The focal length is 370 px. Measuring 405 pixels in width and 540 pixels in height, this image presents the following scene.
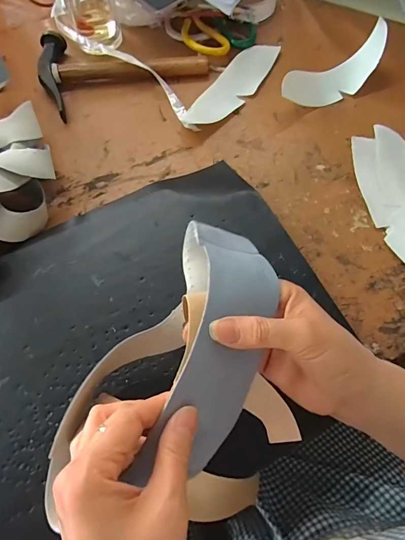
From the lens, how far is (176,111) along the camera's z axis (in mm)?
510

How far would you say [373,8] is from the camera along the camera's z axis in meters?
0.59

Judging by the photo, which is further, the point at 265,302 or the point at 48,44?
the point at 48,44

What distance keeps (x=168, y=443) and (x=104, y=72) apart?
1.637 feet

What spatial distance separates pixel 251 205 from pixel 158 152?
0.15m

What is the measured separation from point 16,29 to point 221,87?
1.130 feet

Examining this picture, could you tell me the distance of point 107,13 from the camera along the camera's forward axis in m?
0.54

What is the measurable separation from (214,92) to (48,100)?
23.4cm

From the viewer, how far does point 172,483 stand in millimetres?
202

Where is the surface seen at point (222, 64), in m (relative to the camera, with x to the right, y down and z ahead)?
(0.029, -0.301, 0.540)

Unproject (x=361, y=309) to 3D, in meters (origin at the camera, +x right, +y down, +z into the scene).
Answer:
(0.170, 0.043, 0.396)

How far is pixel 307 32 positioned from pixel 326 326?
51.6cm

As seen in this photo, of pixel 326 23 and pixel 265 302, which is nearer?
pixel 265 302

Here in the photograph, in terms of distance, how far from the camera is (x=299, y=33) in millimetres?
566

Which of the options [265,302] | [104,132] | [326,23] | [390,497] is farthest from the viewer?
[326,23]

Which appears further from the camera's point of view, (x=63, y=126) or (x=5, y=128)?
(x=63, y=126)

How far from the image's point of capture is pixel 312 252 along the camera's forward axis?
42.5cm

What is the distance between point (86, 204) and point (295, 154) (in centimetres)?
27.3

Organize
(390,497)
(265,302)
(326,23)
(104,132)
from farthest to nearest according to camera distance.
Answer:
(326,23) → (104,132) → (390,497) → (265,302)

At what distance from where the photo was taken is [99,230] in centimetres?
41.6

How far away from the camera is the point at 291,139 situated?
19.17 inches

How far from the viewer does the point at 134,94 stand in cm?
51.6

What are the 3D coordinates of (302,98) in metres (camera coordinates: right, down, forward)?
(0.135, -0.231, 0.497)
